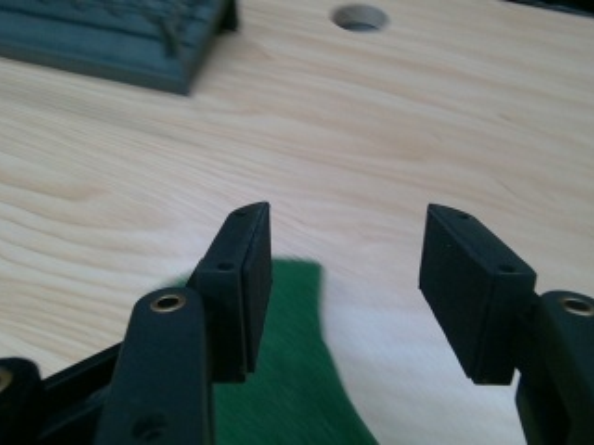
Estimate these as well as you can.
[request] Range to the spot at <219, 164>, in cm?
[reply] Close to 24.5 cm.
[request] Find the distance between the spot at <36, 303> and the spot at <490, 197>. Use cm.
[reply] Roughly 24.2 cm.
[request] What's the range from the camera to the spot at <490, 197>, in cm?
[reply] Close to 22.8 cm.
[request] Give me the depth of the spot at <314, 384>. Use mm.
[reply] Depth: 144 mm.
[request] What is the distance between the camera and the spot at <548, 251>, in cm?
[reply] Depth: 20.6 cm.
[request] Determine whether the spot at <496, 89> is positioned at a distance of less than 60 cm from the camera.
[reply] Yes
